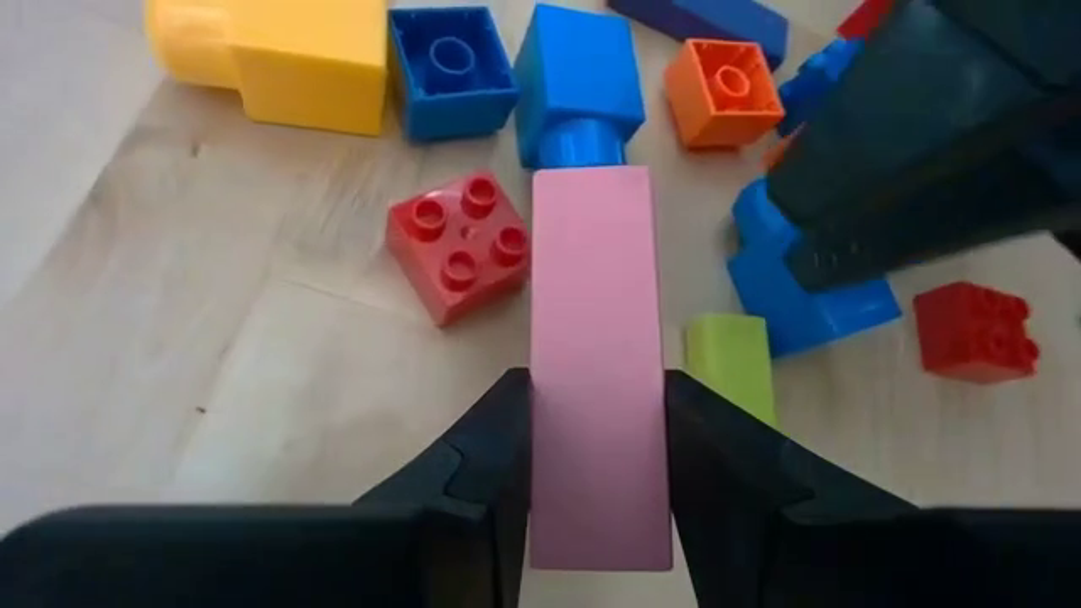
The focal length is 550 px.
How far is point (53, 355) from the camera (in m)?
0.126
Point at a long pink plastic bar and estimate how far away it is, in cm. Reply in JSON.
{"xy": [598, 515], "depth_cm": 9.3}
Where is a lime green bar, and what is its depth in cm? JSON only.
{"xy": [730, 369], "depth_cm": 16.5}
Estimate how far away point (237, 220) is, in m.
0.148
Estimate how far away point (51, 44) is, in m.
0.147
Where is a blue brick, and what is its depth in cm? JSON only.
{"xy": [456, 85], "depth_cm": 16.2}
